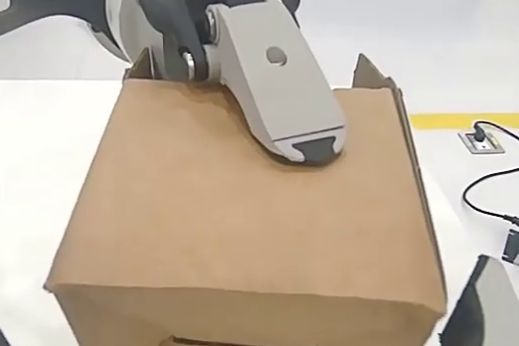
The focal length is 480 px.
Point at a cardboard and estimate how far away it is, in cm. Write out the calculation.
Pixel: (230, 289)
Opposite edges: (56, 256), (436, 246)
Span in the image = sqrt((436 - 56)^2 + (256 - 246)^2) = 380 px
Actual span: about 7.9 cm
Distance = focal length * actual span / span in the image = 480 * 7.9 / 380 = 10.0 cm
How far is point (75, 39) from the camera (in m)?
2.04
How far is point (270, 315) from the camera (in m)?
0.10
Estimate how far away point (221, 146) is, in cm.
12.0
